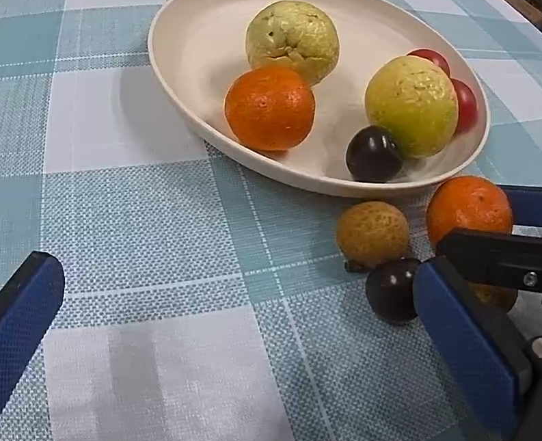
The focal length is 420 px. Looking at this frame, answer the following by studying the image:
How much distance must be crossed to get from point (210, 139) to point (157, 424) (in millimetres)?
112

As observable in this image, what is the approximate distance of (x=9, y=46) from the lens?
0.213m

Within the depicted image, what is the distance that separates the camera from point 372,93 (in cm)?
19.2

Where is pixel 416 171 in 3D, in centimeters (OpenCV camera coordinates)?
(7.4, -2.2, 20.5)

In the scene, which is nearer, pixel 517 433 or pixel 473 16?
pixel 517 433

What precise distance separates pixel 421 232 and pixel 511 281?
6.8cm

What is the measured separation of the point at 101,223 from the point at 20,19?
186 millimetres

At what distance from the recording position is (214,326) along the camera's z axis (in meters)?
0.150

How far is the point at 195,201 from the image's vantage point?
17.9 cm

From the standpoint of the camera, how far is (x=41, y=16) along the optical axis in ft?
0.777

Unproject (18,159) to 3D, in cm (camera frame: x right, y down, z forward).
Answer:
(-11.8, -2.4, 17.1)

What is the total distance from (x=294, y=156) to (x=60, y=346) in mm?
133

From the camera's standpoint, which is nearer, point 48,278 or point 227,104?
point 48,278

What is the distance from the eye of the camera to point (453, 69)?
244 millimetres

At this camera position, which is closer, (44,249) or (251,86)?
(44,249)

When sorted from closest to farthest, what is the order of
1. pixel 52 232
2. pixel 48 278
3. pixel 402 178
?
pixel 48 278, pixel 52 232, pixel 402 178

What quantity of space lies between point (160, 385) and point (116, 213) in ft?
0.242

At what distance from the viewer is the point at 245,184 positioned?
190 mm

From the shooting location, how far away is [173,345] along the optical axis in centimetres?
14.3

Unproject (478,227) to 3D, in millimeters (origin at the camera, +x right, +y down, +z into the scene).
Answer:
(86, 6, 161)

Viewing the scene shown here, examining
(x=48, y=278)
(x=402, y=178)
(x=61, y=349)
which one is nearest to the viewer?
(x=48, y=278)

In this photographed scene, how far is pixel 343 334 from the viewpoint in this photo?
0.157 metres

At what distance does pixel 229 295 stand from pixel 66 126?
11.6cm
